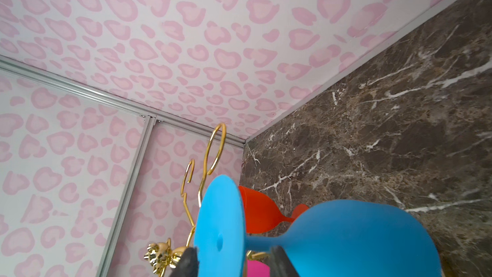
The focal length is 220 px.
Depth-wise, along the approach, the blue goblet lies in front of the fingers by 4 cm.
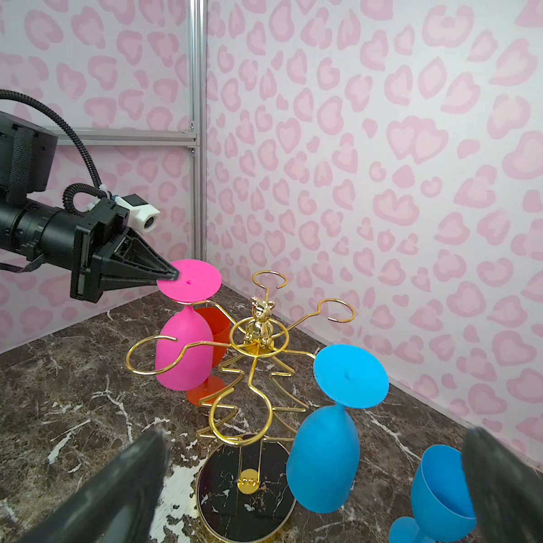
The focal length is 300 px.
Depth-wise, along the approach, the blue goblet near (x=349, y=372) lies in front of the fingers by 17 cm.
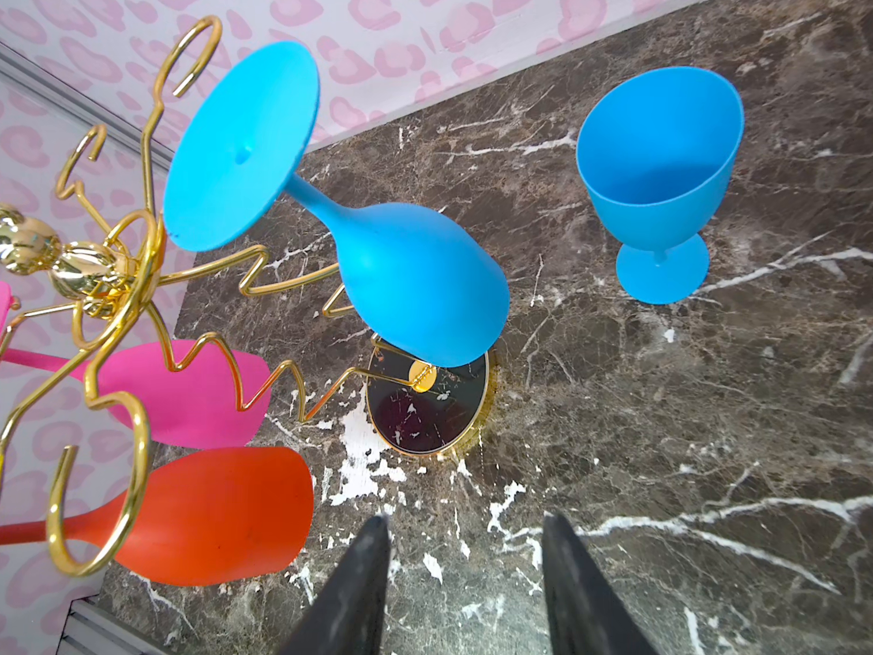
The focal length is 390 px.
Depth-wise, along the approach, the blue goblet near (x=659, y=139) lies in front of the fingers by 22 cm.
